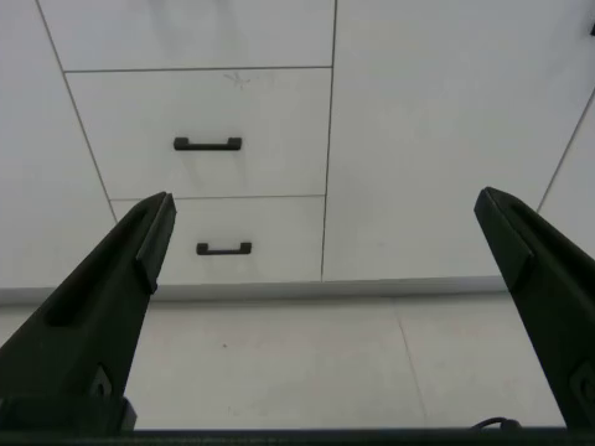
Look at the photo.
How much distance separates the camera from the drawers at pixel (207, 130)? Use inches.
Around 24.9 inches.

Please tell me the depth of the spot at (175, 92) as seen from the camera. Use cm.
Close to 59.7 centimeters.

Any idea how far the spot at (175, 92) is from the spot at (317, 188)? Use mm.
It comes to 269 millimeters.

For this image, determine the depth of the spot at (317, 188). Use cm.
About 69.8 centimeters from the camera.

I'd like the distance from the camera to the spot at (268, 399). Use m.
The spot at (268, 399) sits about 0.745 meters away.

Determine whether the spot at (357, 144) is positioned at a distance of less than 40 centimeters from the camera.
no

